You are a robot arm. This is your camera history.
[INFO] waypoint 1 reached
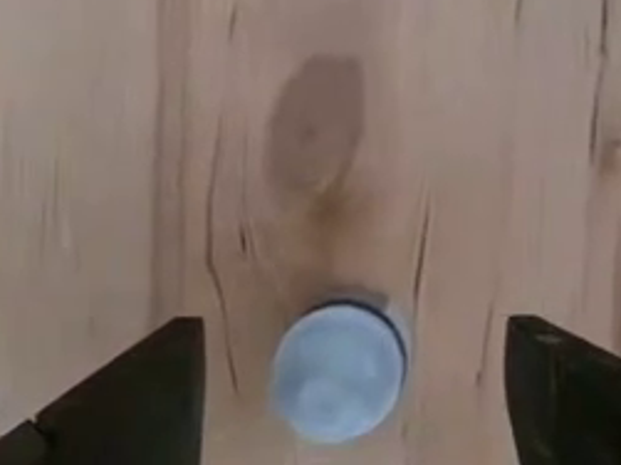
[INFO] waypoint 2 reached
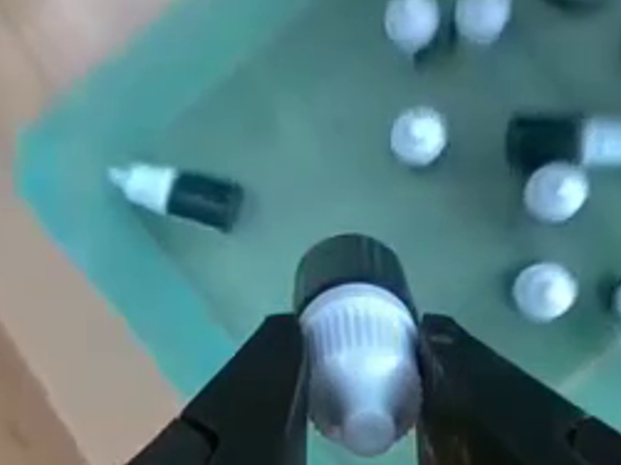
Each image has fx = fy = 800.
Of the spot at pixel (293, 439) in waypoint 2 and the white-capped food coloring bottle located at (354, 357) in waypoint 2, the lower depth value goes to the spot at pixel (293, 439) in waypoint 2.
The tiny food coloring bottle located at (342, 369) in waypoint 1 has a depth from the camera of 10.8 centimeters.
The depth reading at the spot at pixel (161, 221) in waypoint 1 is 14.7 centimeters.
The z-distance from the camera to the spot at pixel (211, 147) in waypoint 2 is 30.7 centimeters.
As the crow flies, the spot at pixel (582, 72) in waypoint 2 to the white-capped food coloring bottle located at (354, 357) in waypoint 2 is 22.7 centimeters.
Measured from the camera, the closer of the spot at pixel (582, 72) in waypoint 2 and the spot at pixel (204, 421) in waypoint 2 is the spot at pixel (204, 421) in waypoint 2.
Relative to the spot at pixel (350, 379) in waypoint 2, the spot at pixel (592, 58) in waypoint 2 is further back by 19.5 centimeters.
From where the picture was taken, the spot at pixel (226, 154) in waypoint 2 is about 30.6 centimeters away.
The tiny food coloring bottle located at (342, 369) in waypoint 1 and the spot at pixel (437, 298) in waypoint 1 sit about 3.8 centimeters from each other.
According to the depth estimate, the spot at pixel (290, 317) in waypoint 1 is 14.4 centimeters from the camera.
